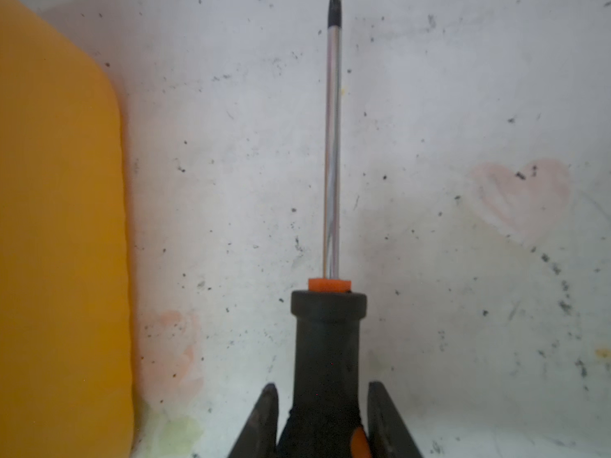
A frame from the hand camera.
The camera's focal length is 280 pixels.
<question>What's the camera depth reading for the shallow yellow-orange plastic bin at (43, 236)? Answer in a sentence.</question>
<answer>In camera coordinates, the shallow yellow-orange plastic bin at (43, 236) has a depth of 10.5 centimetres.</answer>
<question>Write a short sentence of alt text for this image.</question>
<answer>A gripper holds a screwdriver over a stained white surface beside a yellow-orange object.</answer>
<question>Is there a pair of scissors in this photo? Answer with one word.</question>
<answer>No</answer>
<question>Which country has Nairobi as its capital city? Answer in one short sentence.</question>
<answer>Nairobi is the capital of Kenya.</answer>
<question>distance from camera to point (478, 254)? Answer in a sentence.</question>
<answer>Point (478, 254) appears at a camera distance of 10.6 centimetres.</answer>
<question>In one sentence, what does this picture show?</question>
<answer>A screwdriver with a black and orange handle is held between dark gripper fingers above a speckled white surface, with a yellow-orange object along the left side.</answer>
